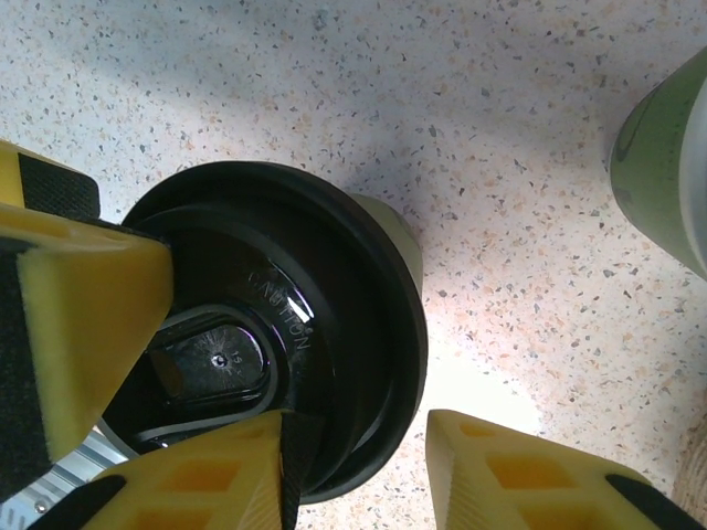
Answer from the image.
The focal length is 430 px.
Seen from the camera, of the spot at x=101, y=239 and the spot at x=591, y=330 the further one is the spot at x=591, y=330.
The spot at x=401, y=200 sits 20.2 cm from the camera.
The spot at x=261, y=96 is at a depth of 20.9 cm.
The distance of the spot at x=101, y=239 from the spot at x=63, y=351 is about 2.1 cm.
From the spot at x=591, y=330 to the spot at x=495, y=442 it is 14.4 cm.
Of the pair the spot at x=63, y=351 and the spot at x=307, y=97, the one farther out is the spot at x=307, y=97.
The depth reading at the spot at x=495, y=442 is 7.2 cm.
